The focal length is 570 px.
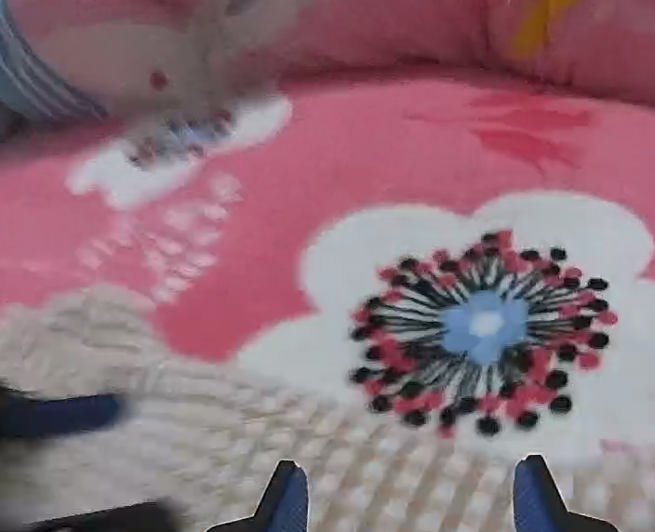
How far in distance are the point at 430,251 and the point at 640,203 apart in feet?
0.44

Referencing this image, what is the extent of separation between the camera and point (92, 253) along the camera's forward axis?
410mm

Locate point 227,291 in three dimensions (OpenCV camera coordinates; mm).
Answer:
(-58, 14, 327)

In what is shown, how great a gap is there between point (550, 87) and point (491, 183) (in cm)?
14.1

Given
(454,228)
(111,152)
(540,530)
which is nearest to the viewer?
(540,530)

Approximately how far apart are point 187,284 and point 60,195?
25.9cm

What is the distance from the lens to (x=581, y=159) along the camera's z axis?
1.159ft

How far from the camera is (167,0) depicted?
526mm

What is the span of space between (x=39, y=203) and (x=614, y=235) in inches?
19.81

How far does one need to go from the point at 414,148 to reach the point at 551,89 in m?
0.13

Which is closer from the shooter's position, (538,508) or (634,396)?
(538,508)

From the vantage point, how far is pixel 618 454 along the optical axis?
19.0 cm

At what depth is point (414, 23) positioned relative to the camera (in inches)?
17.55

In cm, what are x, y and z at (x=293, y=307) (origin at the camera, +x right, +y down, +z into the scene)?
(-1.8, 2.2, 30.2)

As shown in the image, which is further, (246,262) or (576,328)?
(246,262)

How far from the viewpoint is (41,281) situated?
0.40 m

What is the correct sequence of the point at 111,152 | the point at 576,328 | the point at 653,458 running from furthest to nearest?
the point at 111,152 → the point at 576,328 → the point at 653,458

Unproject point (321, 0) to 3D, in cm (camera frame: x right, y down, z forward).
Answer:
(-1.1, -23.3, 46.6)

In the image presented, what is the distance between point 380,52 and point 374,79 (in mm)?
32

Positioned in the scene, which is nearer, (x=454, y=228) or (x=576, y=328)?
(x=576, y=328)

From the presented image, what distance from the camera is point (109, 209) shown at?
1.518 ft

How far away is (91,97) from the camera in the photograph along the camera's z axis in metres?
0.60

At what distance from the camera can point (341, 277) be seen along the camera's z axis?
1.022ft
